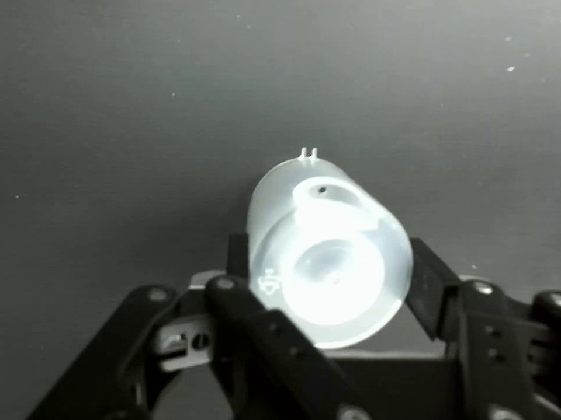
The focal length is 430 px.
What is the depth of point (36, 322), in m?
0.228
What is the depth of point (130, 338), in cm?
9.7
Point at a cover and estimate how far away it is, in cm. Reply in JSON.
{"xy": [334, 314], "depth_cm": 15.4}
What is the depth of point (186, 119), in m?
0.201
